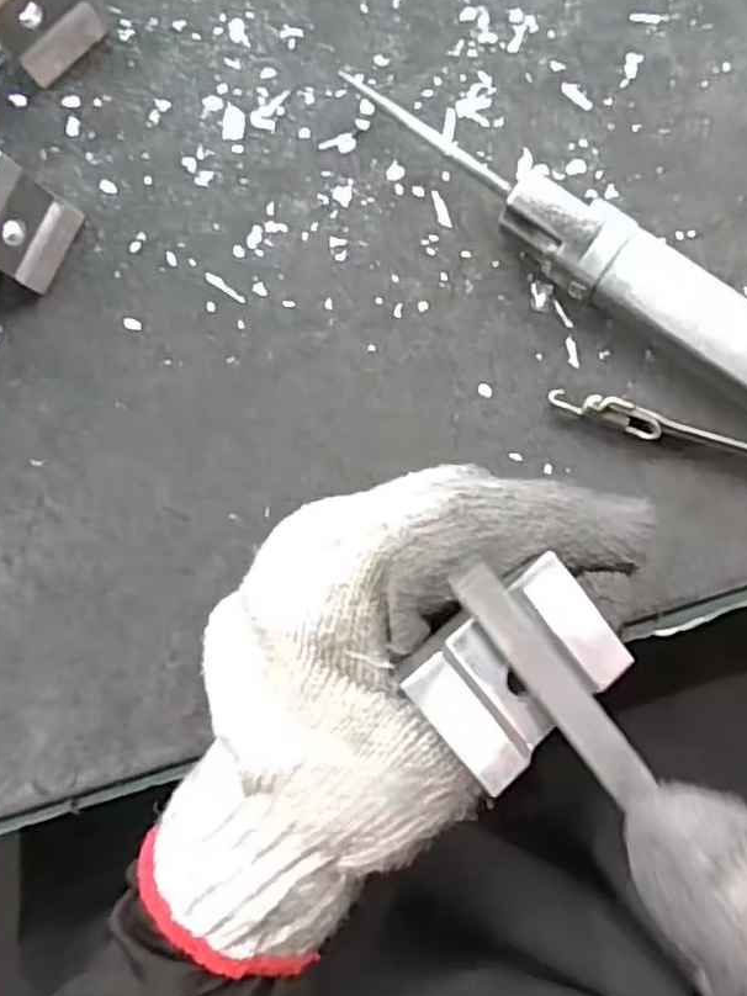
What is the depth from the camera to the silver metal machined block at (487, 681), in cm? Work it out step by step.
Opposite edges: (435, 734), (595, 603)
Physical size across the view ≈ 4.5 cm
Size in the image = √((595 - 435)² + (734 - 603)²) = 207 px
Focal length ≈ 810 px
Distance = focal length × physical size / size in the image = 810 × 4.5 / 207 = 17.6 cm
